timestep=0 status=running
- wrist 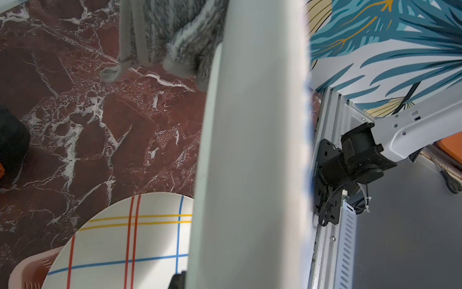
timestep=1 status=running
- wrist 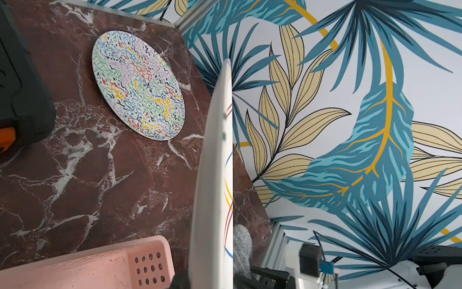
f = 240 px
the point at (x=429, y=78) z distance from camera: 0.624 m
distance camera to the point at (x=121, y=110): 0.452 m
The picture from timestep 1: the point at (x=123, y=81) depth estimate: 0.483 m
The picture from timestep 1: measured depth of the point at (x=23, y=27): 0.330 m
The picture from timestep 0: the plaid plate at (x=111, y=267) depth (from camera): 0.266 m
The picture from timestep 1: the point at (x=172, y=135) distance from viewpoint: 0.591 m
